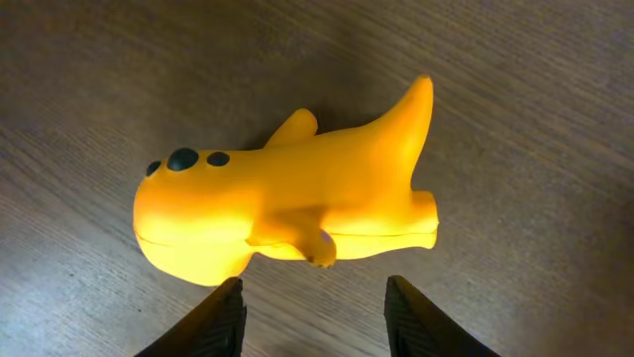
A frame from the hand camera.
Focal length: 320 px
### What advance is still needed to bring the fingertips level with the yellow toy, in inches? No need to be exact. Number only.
2

